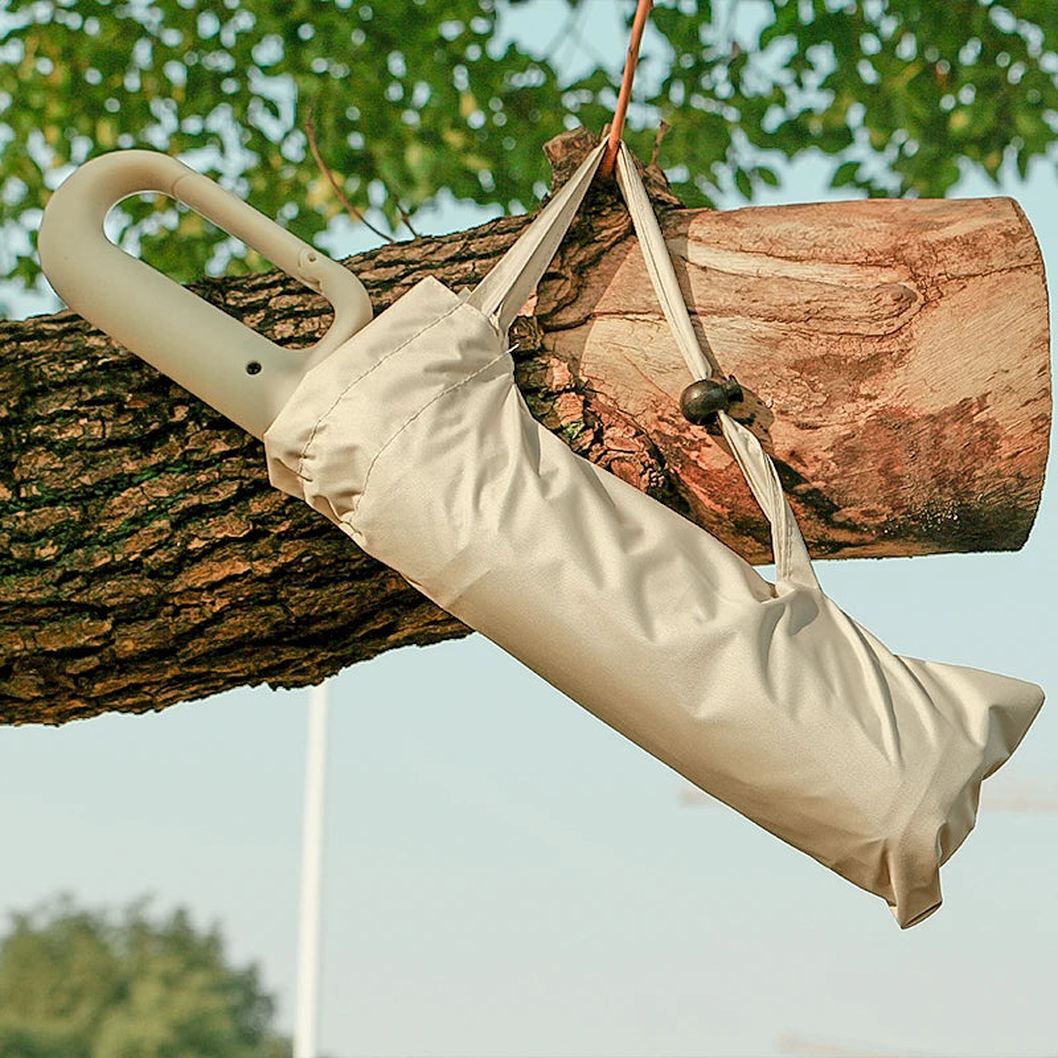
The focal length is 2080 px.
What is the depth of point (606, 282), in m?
0.711
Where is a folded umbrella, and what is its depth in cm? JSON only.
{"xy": [571, 534], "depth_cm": 63.7}
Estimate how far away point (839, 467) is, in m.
0.687
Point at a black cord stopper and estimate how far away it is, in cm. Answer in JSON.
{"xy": [709, 398], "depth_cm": 67.4}
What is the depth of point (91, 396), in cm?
70.5
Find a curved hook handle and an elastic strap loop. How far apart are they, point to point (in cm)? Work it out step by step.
Curved hook handle: at (175, 307), depth ≈ 67.8 cm
Elastic strap loop: at (701, 369), depth ≈ 68.3 cm
Offset across the image ≈ 17.3 cm
Depth offset = 68.3 - 67.8 = 0.5 cm
Straight-line distance = √(offset across the image² + depth offset²) = √(17.3² + 0.5²) = 17.3 cm
